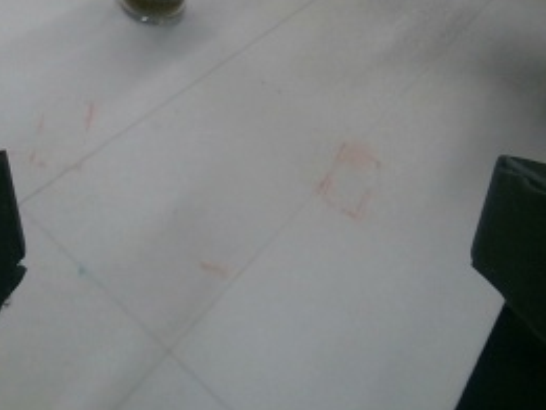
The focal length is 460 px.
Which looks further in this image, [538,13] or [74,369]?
[538,13]

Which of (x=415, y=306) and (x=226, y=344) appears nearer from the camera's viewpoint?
(x=226, y=344)

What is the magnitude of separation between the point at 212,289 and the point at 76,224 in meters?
0.066

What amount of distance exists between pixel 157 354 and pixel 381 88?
0.216 metres

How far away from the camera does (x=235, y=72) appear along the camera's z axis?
0.269 m

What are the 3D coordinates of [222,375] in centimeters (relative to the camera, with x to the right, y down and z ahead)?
(-2.0, 6.8, 17.9)

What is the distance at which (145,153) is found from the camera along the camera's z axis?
22.1 centimetres

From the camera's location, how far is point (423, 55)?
0.333 m

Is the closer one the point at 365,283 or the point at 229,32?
the point at 365,283

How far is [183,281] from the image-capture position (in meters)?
0.194

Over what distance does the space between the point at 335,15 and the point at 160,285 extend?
0.235 meters

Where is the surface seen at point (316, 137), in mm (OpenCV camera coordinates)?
(24, -38, 261)

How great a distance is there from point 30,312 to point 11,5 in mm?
182

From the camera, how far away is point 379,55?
31.8 centimetres

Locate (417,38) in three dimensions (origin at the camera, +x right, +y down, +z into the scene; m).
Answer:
(0.102, -0.120, 0.342)

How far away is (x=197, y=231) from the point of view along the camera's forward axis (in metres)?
0.208

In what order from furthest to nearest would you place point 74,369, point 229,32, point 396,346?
1. point 229,32
2. point 396,346
3. point 74,369

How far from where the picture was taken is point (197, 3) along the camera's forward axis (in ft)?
0.956

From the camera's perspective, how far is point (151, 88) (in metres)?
0.243

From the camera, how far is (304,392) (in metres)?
0.187

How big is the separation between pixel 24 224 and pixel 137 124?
7.6cm

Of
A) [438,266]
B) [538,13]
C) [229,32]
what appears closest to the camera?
[438,266]

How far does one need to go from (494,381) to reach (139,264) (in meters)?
0.168
